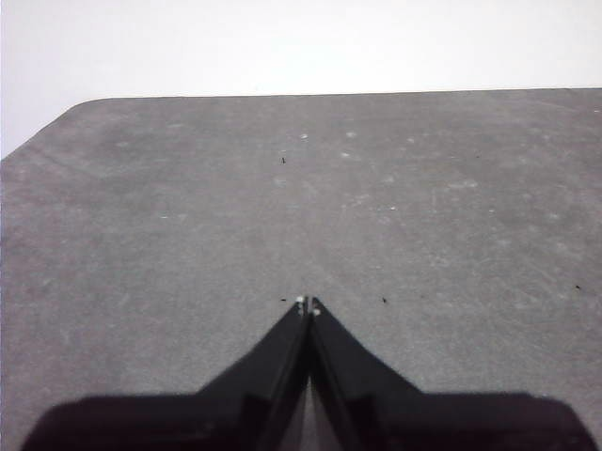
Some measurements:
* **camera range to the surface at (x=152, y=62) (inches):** 27.3
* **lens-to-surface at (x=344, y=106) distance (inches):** 27.2
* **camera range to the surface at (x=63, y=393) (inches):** 9.8
